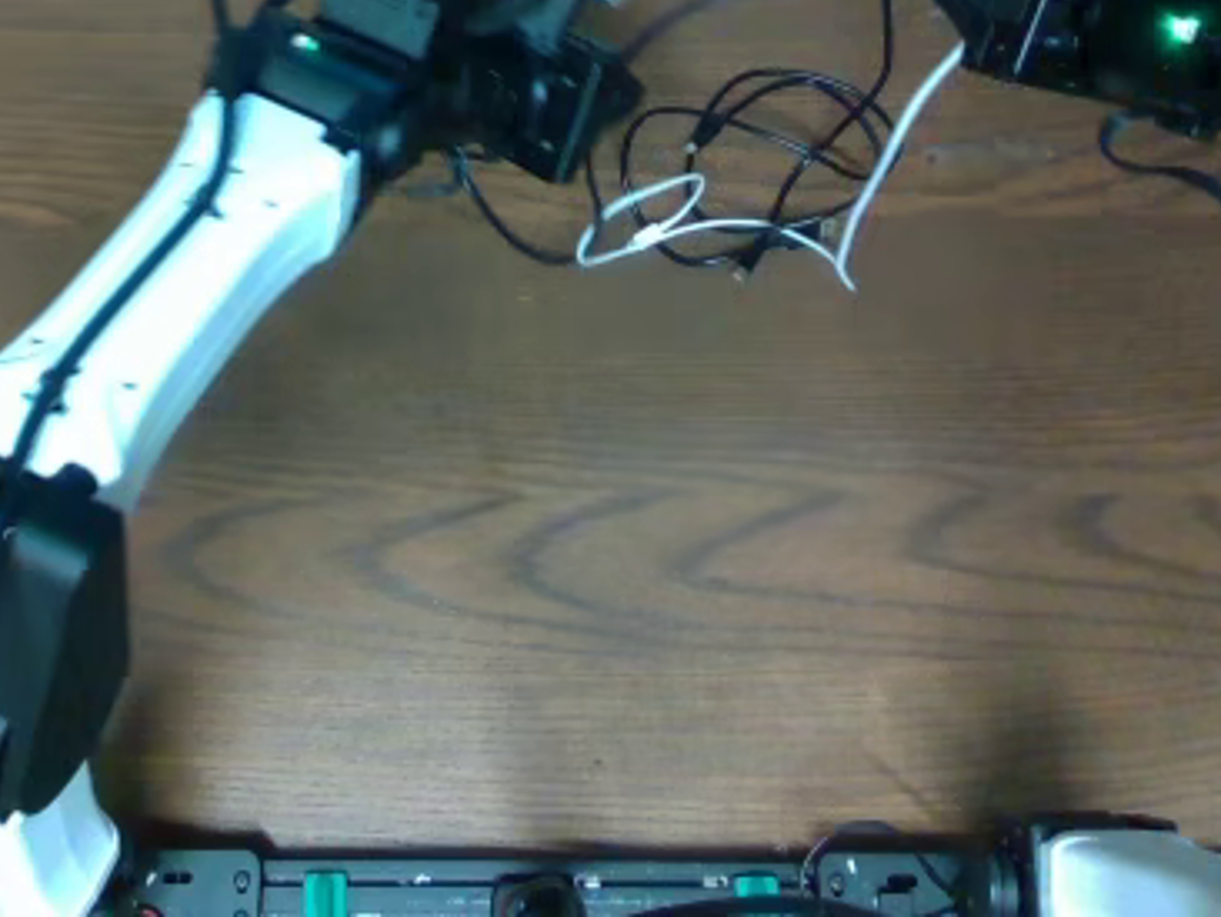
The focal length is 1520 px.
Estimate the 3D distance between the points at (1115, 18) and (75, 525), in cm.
38.5
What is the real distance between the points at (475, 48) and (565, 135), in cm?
6.3
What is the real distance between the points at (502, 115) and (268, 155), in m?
0.175
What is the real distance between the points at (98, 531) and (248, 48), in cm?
21.7
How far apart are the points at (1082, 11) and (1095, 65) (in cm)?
1.9
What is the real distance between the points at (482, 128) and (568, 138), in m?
0.042
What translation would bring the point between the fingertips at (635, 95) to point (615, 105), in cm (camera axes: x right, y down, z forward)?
-1.2, 0.7, -1.4
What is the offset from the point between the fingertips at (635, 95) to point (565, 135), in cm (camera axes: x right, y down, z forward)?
-4.6, 3.2, -9.1
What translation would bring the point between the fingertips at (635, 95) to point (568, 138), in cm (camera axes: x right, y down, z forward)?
-4.5, 3.4, -9.3
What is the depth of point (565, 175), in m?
0.706
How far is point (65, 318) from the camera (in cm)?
49.4
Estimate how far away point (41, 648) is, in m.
0.449
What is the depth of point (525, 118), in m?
0.704
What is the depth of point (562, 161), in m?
0.706
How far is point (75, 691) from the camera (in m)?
0.470
